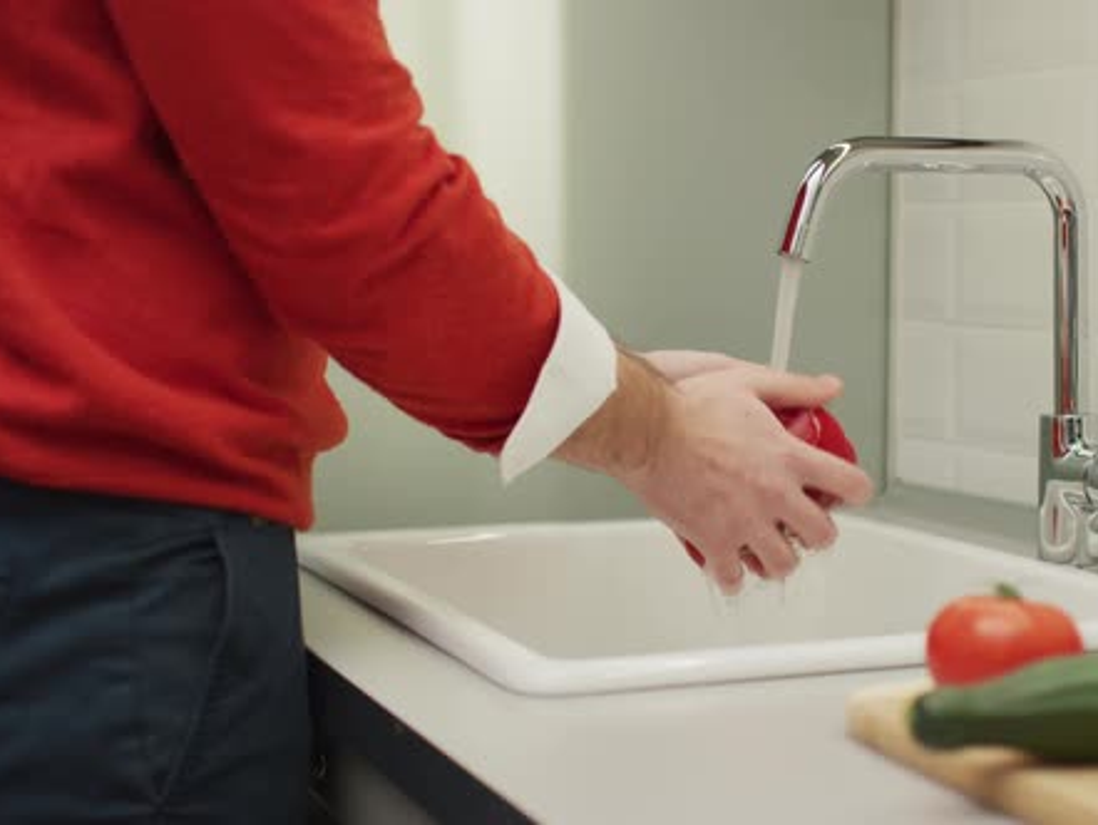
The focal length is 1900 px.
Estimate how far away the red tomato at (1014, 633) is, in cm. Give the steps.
Edges: (925, 659), (1072, 618)
True span ≈ 7.2 cm
Span in the image = sqrt((1072 - 925)^2 + (659 - 618)^2) = 153 px
Distance from the camera = focal length * true span / span in the image = 1900 * 7.2 / 153 = 89.4 cm
